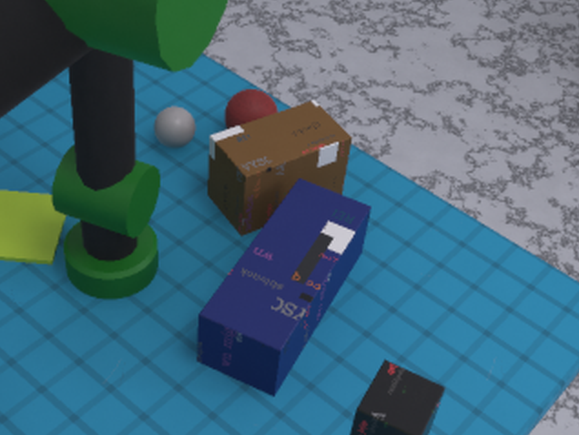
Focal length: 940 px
(1) How far apart, point to point, are the ball at (173, 128) and the box at (283, 286)? A rough figure will do. Answer in a sentence.
Solution: As the crow flies, the ball at (173, 128) to the box at (283, 286) is 256 mm.
(2) Estimate the camera's range to the box at (283, 286). A rough figure will do. Tell me briefly.
Solution: The box at (283, 286) sits 782 mm from the camera.
(3) Please tell me the depth of the tile at (13, 228) as seen from the camera. A rough figure will do. Tell me briefly.
Solution: The depth of the tile at (13, 228) is 882 mm.
